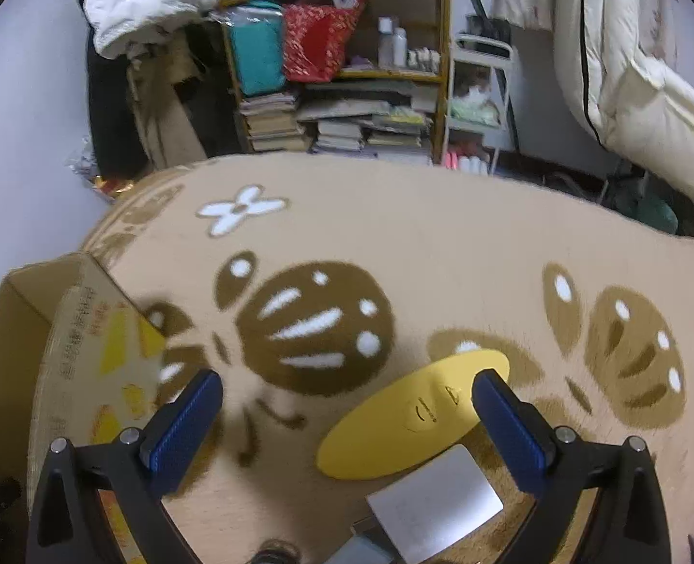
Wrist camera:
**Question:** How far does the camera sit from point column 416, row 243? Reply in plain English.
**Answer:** The distance between the lens and point column 416, row 243 is 10.3 inches.

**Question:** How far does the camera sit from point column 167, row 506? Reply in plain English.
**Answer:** The distance between the lens and point column 167, row 506 is 5.2 inches.

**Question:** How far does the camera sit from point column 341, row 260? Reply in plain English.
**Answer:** The distance between the lens and point column 341, row 260 is 9.9 inches.

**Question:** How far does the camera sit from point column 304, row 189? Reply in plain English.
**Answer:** The distance between the lens and point column 304, row 189 is 12.8 inches.

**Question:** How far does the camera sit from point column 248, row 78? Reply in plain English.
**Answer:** The distance between the lens and point column 248, row 78 is 29.0 inches.

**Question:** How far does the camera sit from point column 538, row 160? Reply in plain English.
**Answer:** The distance between the lens and point column 538, row 160 is 41.0 inches.

